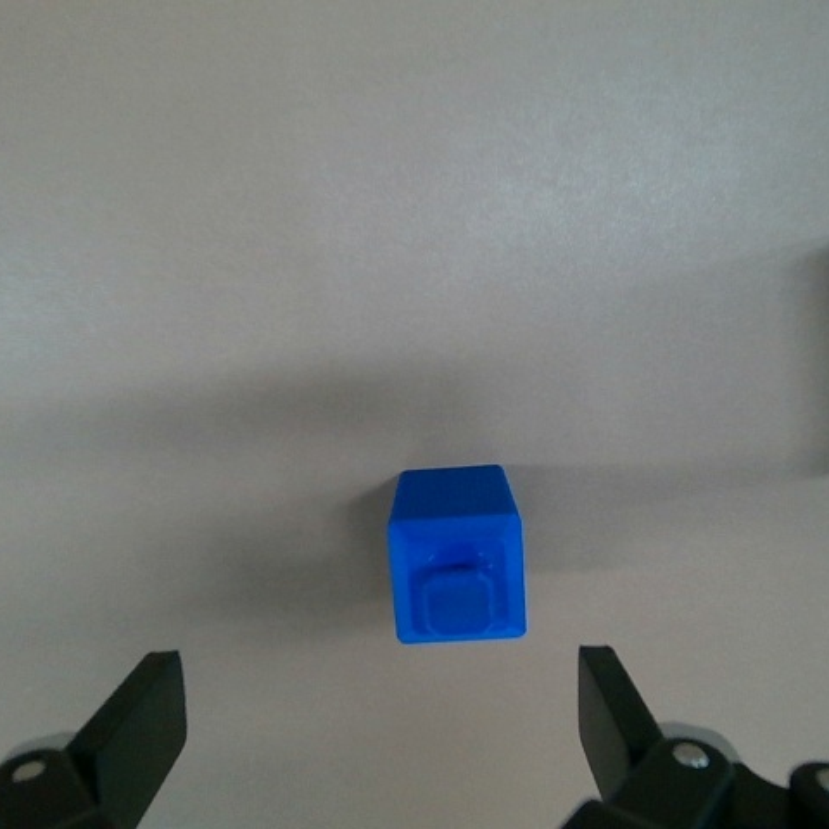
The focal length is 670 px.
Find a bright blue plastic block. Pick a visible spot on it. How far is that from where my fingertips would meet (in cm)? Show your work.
Where the fingertips would meet: pixel (387, 644), depth ≈ 15.5 cm
Bright blue plastic block: pixel (453, 531), depth ≈ 22.3 cm
Ahead = object depth - fingertip depth = 22.3 - 15.5 = 6.8 cm
Right of the fingertips ≈ 1.8 cm
Down from the fingertips ≈ -1.5 cm
Straight-line distance = √(ahead² + right² + down²) = √(6.8² + 1.8² + (-1.5)²) = 7.2 cm
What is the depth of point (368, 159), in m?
0.268
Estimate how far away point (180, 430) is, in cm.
28.9
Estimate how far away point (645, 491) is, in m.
0.290
